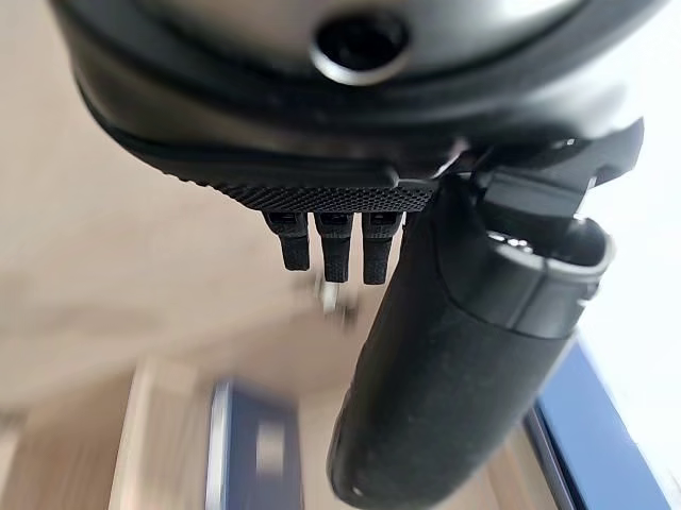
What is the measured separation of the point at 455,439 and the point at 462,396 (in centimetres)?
1.1

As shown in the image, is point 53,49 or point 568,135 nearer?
point 568,135

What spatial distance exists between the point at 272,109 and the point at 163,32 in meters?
0.013

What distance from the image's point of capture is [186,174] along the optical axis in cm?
5.2

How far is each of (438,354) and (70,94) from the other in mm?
205

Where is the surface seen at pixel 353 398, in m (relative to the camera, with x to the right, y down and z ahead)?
(-0.001, 0.029, 0.072)

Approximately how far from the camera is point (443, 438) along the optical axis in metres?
0.061

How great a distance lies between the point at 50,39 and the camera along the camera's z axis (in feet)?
0.457

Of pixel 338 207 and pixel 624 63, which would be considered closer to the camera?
pixel 624 63

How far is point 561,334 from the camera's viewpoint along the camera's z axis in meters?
0.049

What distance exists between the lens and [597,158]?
1.72 inches

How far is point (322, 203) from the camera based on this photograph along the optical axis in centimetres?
6.9

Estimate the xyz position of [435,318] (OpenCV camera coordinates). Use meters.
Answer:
(0.013, 0.008, 0.053)

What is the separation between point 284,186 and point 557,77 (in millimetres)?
39

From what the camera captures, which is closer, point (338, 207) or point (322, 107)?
point (322, 107)

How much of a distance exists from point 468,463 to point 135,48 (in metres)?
0.083

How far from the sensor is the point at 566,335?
1.95 inches

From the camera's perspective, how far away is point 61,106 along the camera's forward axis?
0.155m

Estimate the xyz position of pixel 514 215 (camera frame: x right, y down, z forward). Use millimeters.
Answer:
(23, -8, 46)

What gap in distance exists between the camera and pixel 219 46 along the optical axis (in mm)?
36

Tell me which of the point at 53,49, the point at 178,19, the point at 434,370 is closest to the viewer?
the point at 178,19

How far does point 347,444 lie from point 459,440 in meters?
0.026

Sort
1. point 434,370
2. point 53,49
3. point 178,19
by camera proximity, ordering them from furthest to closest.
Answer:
point 53,49 → point 434,370 → point 178,19
